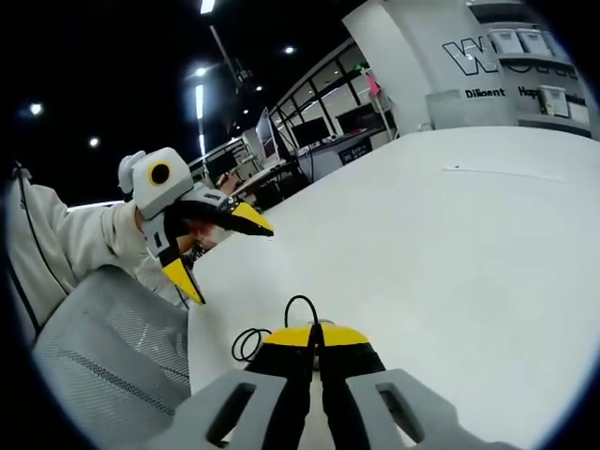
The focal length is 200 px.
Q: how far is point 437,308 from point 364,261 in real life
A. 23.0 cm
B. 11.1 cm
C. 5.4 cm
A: B.
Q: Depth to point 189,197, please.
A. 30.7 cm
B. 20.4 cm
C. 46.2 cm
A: B.
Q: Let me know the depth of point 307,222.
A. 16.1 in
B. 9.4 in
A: A.
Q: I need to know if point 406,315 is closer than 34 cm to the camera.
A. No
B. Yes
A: B.
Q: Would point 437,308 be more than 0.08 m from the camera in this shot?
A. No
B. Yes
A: B.
